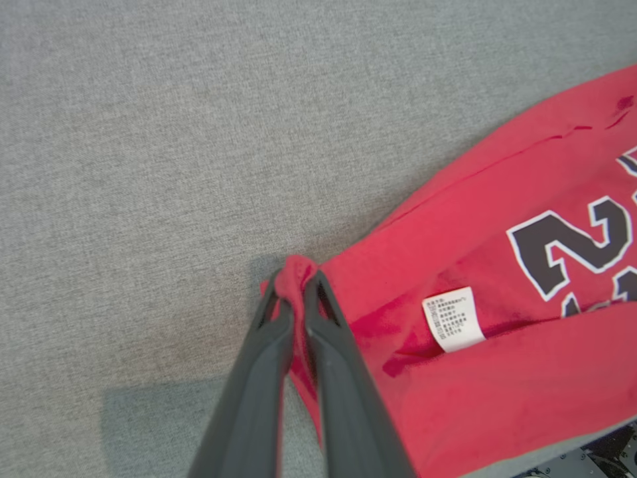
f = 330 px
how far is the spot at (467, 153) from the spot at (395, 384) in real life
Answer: Straight-line distance, the spot at (395, 384) to the spot at (467, 153): 117 mm.
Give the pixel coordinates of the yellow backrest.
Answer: I can't see the yellow backrest here.
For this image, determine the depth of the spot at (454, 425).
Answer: The spot at (454, 425) lies at roughly 165 mm from the camera.
